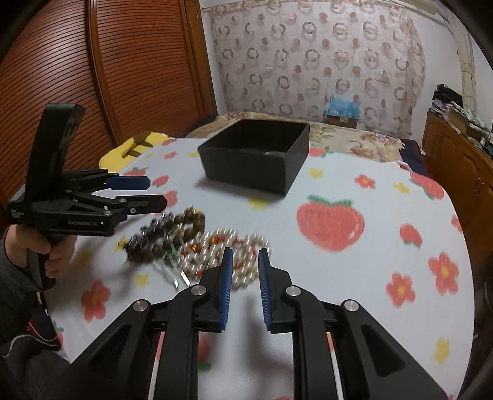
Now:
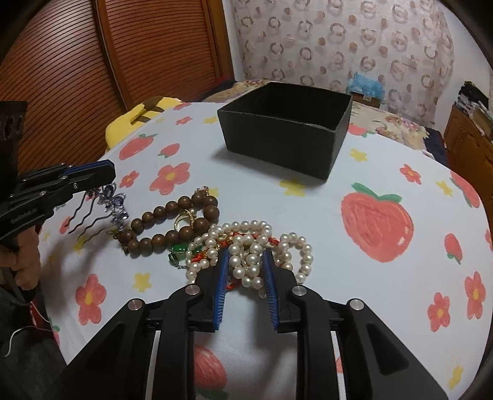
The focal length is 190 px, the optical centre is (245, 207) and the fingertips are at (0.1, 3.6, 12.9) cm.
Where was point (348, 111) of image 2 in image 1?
[303, 138]
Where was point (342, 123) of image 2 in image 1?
[293, 150]
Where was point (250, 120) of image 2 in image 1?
[223, 153]
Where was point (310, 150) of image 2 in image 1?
[269, 173]
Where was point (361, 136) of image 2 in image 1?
[320, 156]
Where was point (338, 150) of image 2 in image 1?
[297, 171]
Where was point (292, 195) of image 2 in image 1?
[258, 209]
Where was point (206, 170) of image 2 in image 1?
[191, 196]
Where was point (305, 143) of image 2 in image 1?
[265, 169]
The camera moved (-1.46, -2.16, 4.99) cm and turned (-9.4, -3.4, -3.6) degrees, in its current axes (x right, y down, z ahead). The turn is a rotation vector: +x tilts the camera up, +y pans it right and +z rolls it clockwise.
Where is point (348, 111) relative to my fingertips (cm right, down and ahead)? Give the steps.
Same point in image 1: (303, 138)
Lens distortion: too large to triangulate
Estimated depth ≈ 17.0 cm
Right of the camera ≈ 11.5 cm
Down from the camera ≈ -10.8 cm
Offset = (right, down, depth) − fingertips = (11.5, -10.8, 17.0) − (0.1, 3.6, 12.9) = (11.4, -14.4, 4.1) cm
Is that point where the fingertips would close? no
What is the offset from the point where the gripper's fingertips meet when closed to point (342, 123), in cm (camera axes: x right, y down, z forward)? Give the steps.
Same point in image 1: (293, 150)
Lens distortion: too large to triangulate
Estimated depth ≈ 14.9 cm
Right of the camera ≈ 9.0 cm
Down from the camera ≈ -7.9 cm
Offset = (right, down, depth) − fingertips = (9.0, -7.9, 14.9) − (0.1, 3.6, 12.9) = (8.9, -11.5, 2.0) cm
Is that point where the fingertips would close? no
